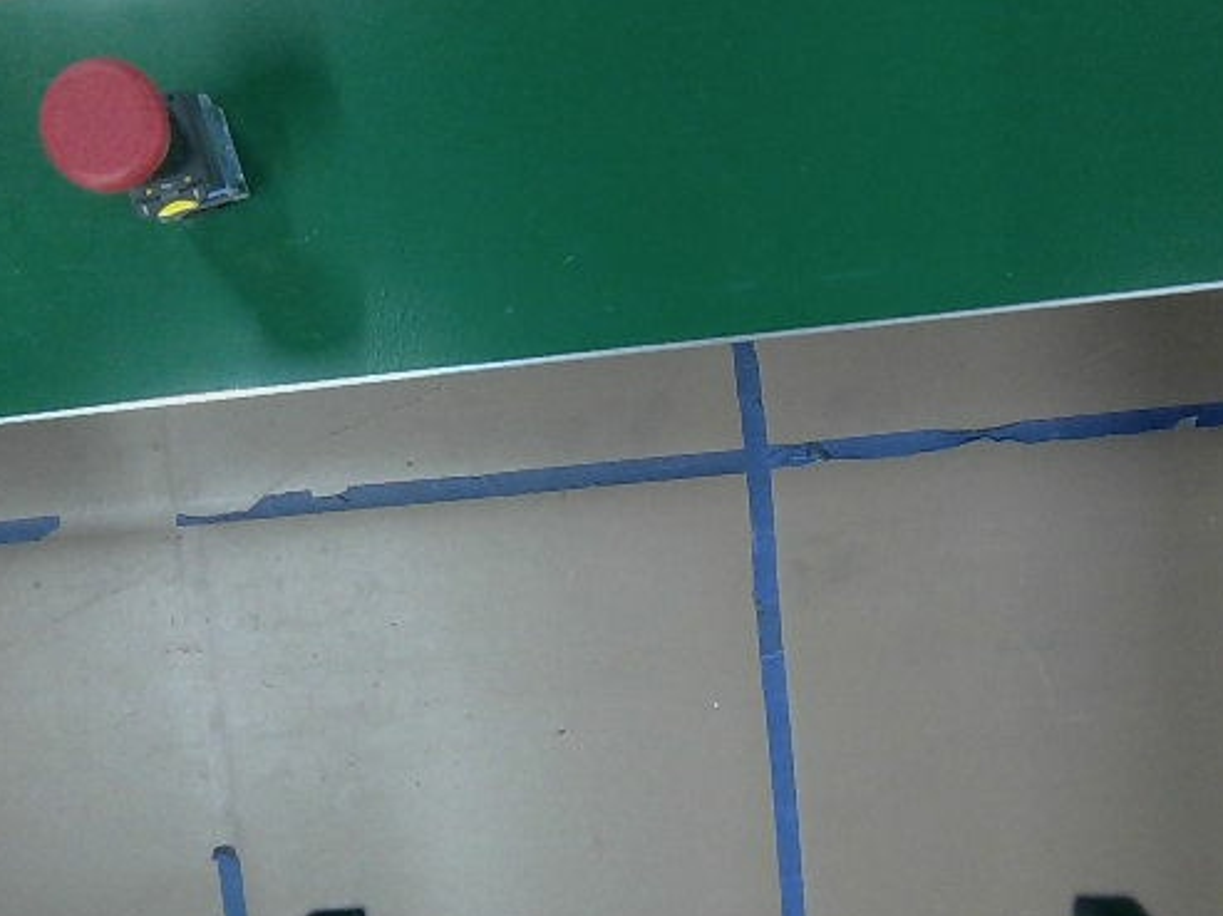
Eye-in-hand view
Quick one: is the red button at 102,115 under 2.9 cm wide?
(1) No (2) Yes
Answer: 1
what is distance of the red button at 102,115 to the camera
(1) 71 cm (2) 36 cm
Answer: 2
